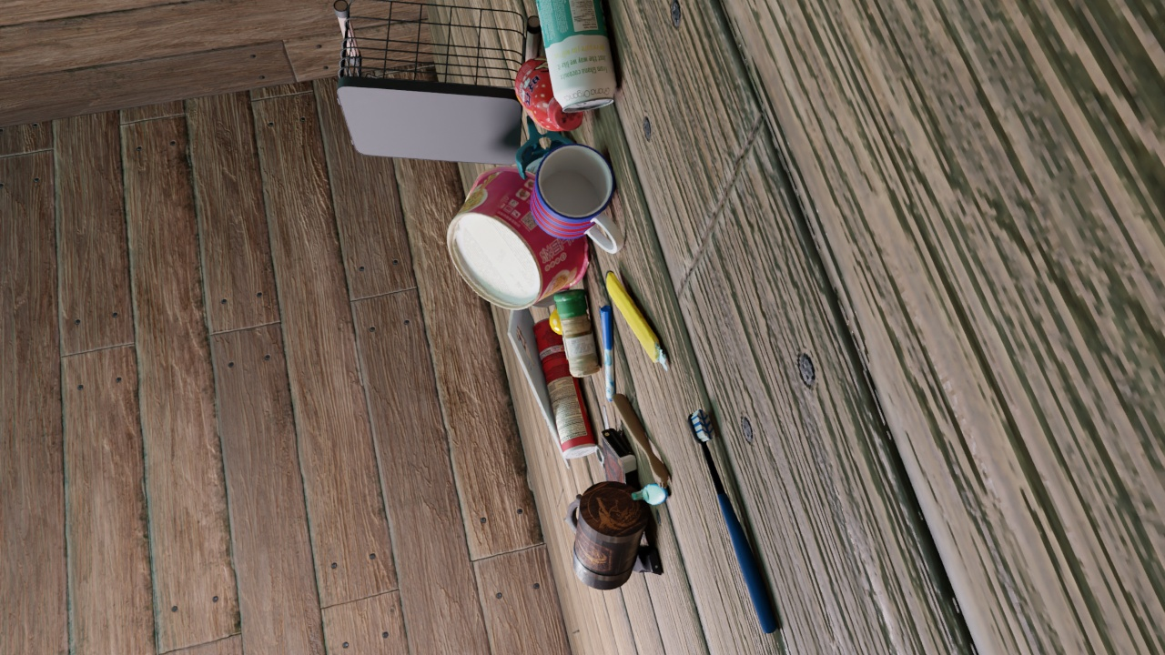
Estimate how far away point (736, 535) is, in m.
0.610
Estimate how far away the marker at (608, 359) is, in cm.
97.6
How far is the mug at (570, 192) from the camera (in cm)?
82.3
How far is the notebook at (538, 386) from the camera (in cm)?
131.6
